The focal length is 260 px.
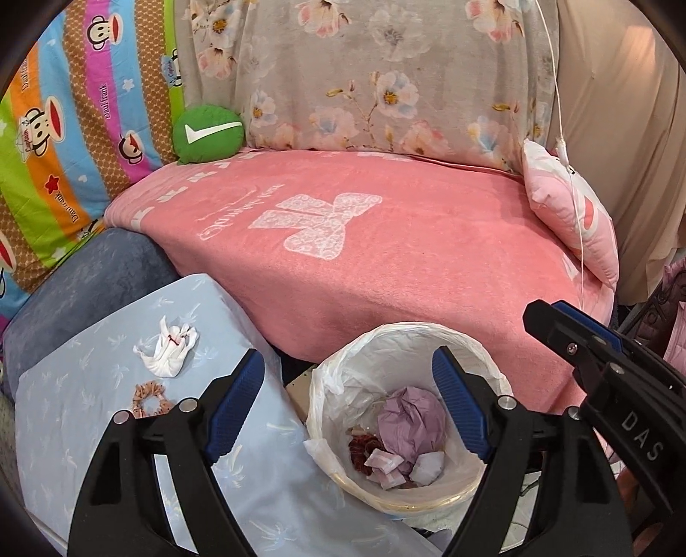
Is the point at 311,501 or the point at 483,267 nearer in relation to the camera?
the point at 311,501

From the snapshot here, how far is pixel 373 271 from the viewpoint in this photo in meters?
0.410

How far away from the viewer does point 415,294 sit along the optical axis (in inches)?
14.60

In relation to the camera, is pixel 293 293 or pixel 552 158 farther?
pixel 552 158

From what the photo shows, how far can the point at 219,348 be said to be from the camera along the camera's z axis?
1.122 feet

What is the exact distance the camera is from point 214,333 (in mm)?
362

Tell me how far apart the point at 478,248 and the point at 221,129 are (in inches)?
45.09

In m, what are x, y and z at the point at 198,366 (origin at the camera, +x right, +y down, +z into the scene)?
(-0.212, 0.123, 0.315)

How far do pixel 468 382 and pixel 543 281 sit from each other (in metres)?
0.434

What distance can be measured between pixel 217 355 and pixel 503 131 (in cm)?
97.3

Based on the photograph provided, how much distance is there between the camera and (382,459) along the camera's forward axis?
354 millimetres

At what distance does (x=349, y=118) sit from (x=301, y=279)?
2.399ft

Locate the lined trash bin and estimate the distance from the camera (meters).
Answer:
(454, 339), 0.339 meters

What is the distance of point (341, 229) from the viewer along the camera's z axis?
0.500 meters

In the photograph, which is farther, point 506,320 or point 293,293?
point 293,293

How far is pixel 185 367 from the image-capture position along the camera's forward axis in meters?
0.310

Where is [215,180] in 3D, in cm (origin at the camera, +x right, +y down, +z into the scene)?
(-44.4, -33.1, 75.1)

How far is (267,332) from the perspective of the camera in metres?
0.534
